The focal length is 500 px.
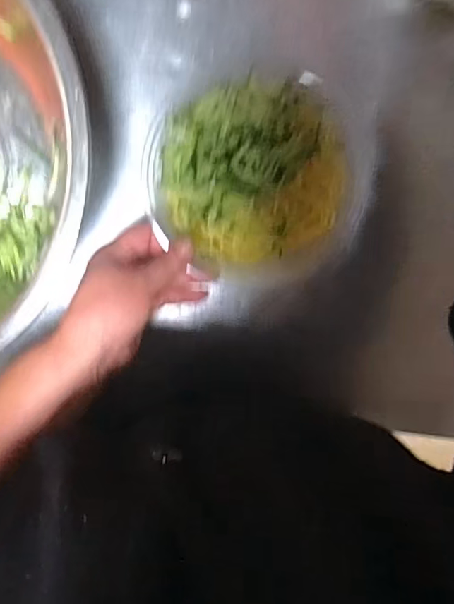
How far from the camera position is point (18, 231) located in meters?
0.429

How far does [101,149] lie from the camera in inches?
17.18

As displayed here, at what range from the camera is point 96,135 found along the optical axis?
43.5cm

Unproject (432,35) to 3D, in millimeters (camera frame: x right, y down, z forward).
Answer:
(170, -221, 437)

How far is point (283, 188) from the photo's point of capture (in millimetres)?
404

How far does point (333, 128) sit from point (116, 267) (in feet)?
0.642

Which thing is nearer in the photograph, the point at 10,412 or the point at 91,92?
the point at 10,412

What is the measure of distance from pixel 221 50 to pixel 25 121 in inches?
6.96

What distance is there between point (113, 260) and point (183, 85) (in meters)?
0.176

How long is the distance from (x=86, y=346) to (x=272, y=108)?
21.4 cm

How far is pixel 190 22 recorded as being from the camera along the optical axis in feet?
1.391

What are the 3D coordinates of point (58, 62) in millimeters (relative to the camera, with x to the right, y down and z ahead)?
(-105, -150, 312)

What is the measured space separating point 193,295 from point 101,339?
98 mm

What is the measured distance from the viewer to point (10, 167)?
1.415ft

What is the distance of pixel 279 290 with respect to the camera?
0.467m

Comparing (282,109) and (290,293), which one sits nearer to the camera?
(282,109)

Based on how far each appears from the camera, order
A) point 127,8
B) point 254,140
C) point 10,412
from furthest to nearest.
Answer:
point 127,8, point 254,140, point 10,412

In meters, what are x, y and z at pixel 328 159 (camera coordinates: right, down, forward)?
(0.078, -0.110, 0.401)

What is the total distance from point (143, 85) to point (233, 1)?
10.0 centimetres

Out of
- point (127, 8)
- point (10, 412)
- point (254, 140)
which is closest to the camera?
point (10, 412)

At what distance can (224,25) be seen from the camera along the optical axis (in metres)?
0.425

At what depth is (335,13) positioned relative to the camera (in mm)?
434

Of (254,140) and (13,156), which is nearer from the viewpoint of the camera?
(254,140)
